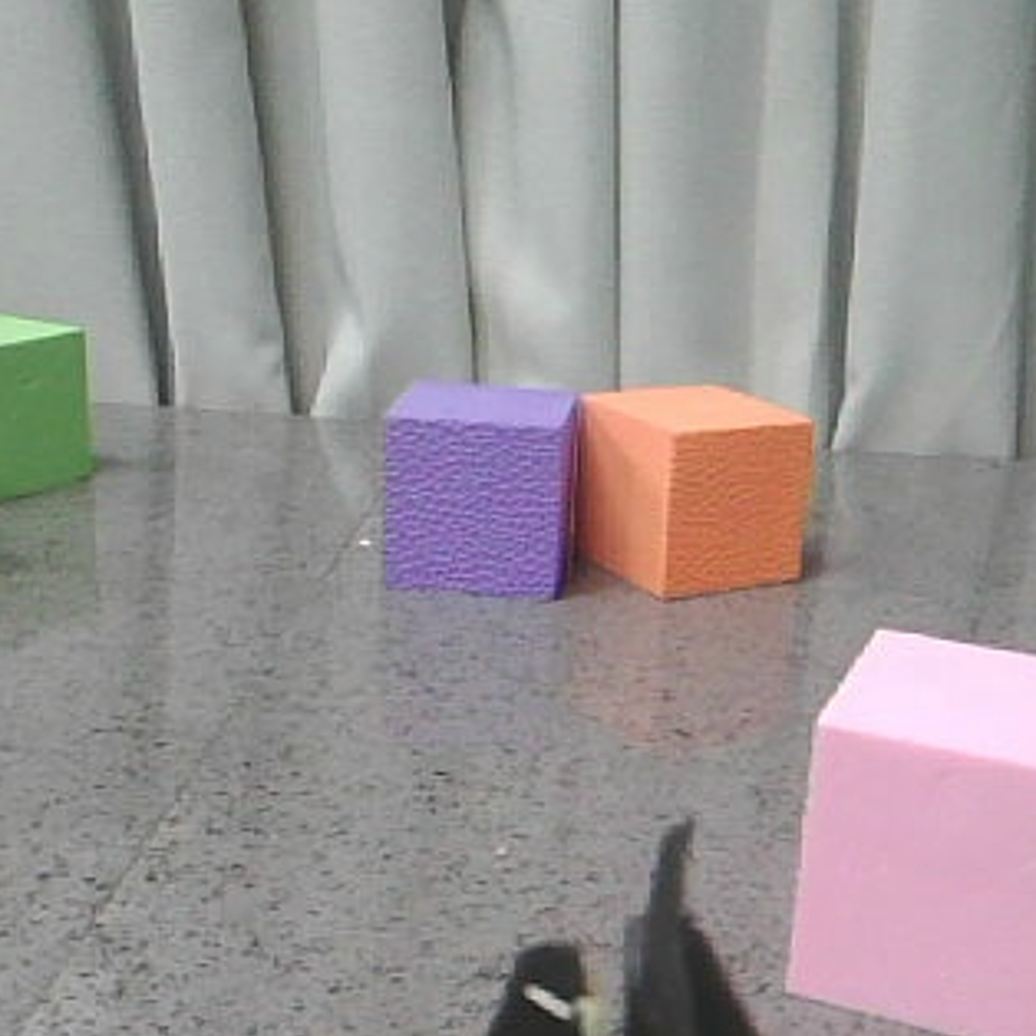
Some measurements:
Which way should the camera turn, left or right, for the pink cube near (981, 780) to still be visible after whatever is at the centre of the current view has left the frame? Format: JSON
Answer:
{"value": "right"}
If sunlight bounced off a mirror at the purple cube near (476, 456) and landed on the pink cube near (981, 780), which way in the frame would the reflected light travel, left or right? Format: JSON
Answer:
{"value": "right"}
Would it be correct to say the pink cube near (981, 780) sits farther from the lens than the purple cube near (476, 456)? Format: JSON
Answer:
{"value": "no"}
